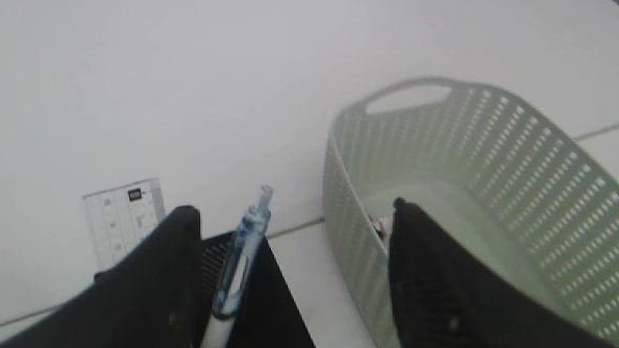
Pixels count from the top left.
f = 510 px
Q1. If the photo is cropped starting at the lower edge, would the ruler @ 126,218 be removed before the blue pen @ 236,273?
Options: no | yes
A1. no

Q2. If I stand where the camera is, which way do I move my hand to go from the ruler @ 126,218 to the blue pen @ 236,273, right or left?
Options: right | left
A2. right

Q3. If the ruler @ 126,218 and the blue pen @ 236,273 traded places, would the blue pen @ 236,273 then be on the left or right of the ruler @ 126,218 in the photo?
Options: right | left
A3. left

